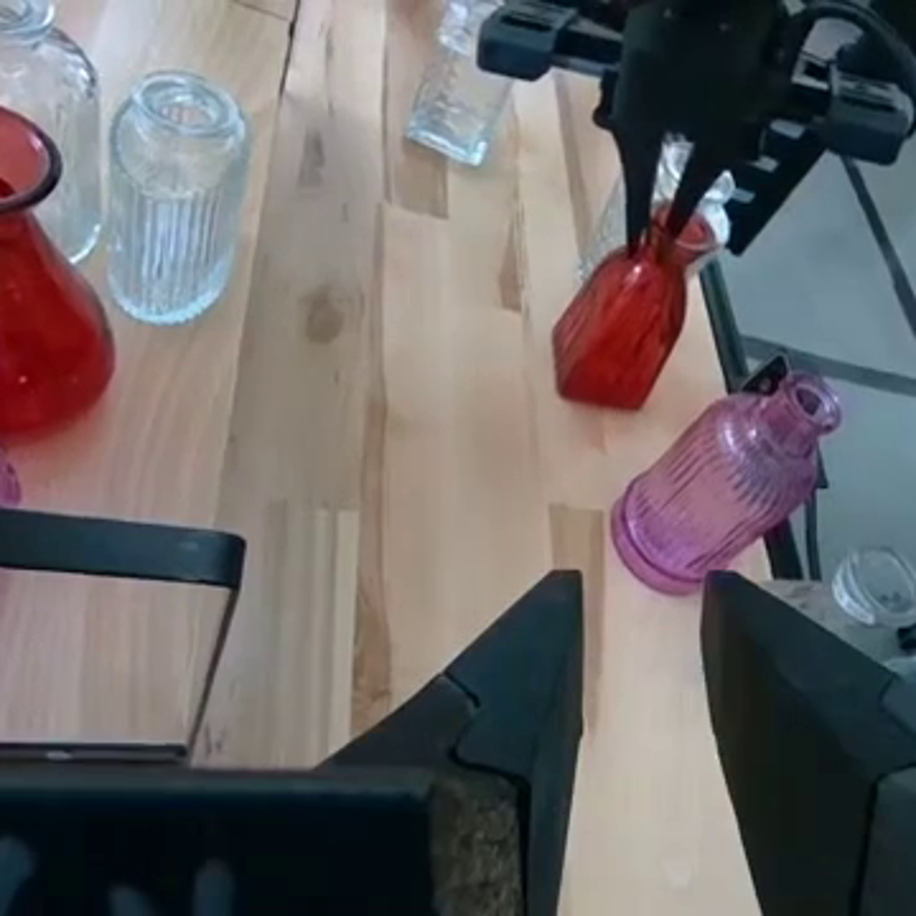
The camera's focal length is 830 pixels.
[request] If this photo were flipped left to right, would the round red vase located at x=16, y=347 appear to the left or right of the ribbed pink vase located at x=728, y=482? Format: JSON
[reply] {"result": "right"}
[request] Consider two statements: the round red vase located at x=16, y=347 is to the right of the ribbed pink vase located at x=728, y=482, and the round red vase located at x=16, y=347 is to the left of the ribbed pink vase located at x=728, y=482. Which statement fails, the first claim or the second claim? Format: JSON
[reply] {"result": "the first claim"}
